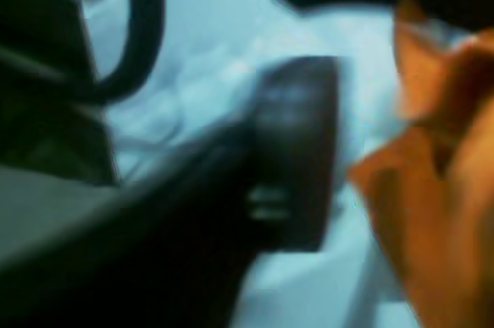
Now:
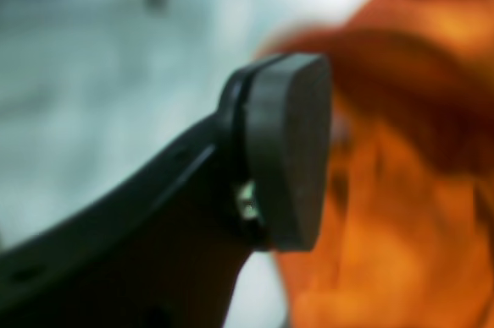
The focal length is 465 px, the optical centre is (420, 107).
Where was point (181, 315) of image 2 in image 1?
on the gripper
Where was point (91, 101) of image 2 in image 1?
[217, 117]
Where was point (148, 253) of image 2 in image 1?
on the gripper
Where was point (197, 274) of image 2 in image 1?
on the gripper
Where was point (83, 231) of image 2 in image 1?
on the gripper
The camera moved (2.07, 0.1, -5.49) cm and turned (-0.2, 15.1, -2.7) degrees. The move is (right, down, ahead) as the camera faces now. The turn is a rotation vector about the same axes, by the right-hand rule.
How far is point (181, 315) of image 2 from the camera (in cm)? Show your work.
Same point in image 1: it moves with the camera, so can't triangulate
Depth ≈ 7.1 cm
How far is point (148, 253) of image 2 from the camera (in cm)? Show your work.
Same point in image 1: it moves with the camera, so can't triangulate
Depth ≈ 6.3 cm
